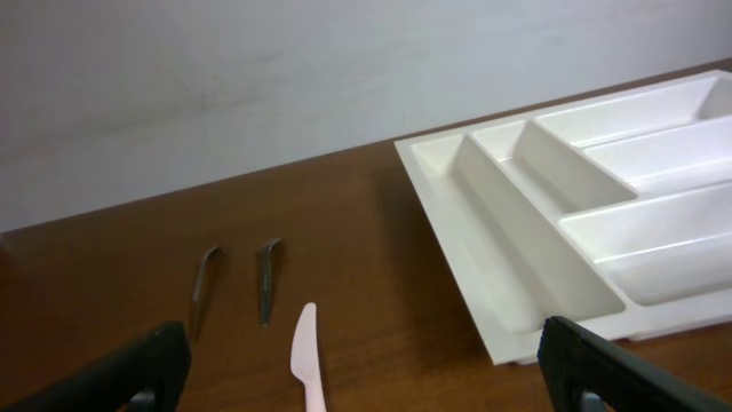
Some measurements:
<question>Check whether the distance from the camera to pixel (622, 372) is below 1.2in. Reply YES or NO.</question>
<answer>NO.</answer>
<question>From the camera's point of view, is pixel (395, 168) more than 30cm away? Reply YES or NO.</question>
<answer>YES.</answer>
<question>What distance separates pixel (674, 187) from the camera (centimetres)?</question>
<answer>Estimated at 38.4cm.</answer>
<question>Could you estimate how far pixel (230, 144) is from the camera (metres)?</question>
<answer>About 0.580m.</answer>
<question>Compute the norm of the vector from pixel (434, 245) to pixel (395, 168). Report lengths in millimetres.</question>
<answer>Just about 179mm.</answer>
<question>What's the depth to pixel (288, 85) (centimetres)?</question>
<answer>The camera is 55.0cm from pixel (288, 85).</answer>
